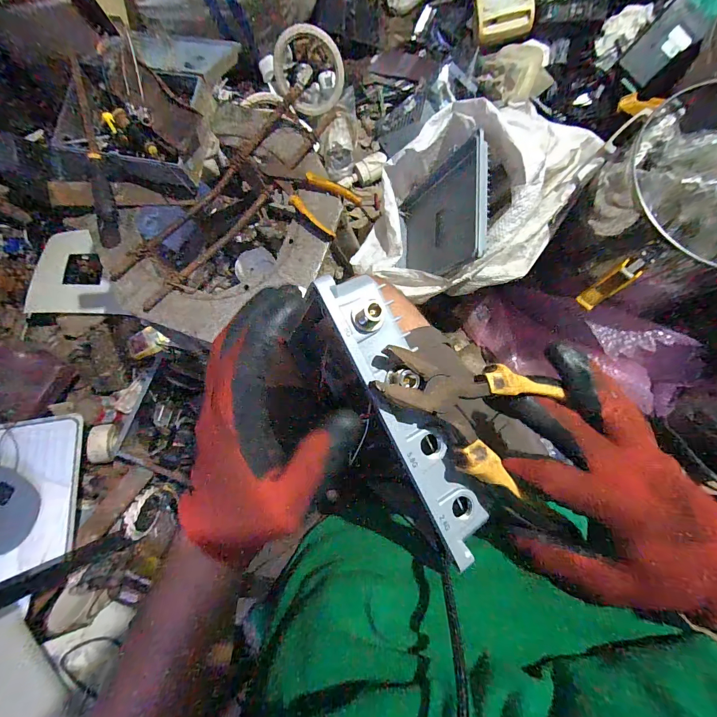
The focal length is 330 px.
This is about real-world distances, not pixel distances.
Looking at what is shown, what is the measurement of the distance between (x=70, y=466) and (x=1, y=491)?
153 mm

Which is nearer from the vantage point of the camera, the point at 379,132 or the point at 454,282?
the point at 454,282

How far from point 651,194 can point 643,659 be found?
2.069 ft

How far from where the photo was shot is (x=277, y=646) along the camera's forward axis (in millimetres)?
208

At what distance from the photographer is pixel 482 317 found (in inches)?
32.56

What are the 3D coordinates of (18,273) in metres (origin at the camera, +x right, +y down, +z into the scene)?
(-1.030, -0.258, 1.013)

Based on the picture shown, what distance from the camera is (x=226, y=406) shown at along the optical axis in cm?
17.7

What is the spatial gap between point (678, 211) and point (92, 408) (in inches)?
47.01

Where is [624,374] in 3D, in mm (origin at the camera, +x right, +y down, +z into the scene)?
(562, 33, 707)

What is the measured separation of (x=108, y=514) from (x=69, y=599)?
0.592ft

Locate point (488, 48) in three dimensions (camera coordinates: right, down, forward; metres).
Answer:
(0.309, -0.738, 0.796)

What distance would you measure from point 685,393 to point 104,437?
1290 mm

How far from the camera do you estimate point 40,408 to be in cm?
79.3

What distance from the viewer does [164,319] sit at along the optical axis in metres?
0.543

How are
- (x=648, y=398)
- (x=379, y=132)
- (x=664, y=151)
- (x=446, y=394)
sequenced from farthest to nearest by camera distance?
(x=379, y=132) > (x=648, y=398) > (x=664, y=151) > (x=446, y=394)

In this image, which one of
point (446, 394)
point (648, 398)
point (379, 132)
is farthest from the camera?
point (379, 132)

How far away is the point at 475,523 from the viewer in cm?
23.1

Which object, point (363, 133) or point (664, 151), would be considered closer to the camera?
point (664, 151)

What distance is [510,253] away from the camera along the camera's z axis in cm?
62.8

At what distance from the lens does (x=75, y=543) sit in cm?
67.3

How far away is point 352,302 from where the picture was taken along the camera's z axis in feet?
0.714

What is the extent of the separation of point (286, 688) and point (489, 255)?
0.597 m
